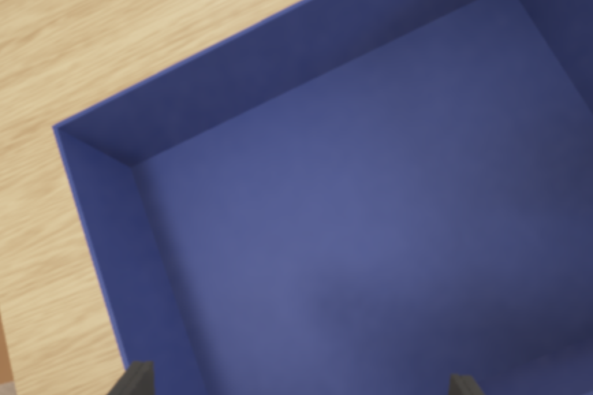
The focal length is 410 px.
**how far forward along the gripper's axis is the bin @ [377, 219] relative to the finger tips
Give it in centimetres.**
Approximately 16.0 cm.

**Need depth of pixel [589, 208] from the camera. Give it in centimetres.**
Approximately 25.3 cm.

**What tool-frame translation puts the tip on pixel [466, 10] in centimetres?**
11.2 cm to the right, then 16.3 cm up, then 20.4 cm forward.

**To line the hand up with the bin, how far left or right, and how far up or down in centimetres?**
4.8 cm to the right, then 2.2 cm up.

